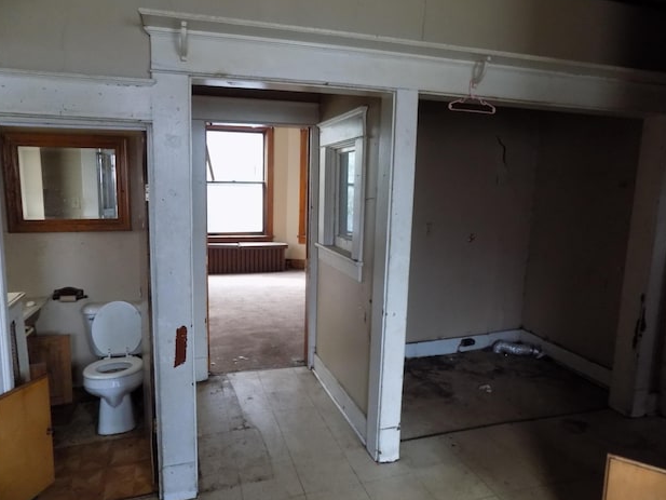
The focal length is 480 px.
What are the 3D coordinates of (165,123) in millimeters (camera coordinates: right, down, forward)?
(-737, -556, 2097)

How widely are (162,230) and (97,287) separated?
1576 mm

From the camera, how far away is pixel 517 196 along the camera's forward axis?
4.41 metres

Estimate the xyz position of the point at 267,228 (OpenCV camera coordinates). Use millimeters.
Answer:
(-1143, -375, 8277)

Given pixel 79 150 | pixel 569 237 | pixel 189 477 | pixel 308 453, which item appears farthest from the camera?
pixel 569 237

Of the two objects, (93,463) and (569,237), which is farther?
(569,237)

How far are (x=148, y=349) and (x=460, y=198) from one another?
2890 mm

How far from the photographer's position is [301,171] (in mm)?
8044

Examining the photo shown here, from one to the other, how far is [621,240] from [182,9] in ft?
11.3

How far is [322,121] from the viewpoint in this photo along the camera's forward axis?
3622 mm

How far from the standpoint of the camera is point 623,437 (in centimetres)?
302

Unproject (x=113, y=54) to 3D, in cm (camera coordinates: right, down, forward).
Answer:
(-93, -83, 201)

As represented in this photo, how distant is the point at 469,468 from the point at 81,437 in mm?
2315

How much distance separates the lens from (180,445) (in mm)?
2313

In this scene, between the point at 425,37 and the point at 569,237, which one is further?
the point at 569,237

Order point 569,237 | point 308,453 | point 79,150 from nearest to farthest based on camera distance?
1. point 308,453
2. point 79,150
3. point 569,237

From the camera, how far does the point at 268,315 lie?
559 centimetres

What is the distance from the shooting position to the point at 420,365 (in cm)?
414

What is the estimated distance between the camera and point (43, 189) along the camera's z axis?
10.7 ft

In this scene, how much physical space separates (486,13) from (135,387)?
2.93m

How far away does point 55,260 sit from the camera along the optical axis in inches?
129

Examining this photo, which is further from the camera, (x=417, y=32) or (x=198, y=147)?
(x=198, y=147)

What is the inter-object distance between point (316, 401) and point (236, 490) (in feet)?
3.56
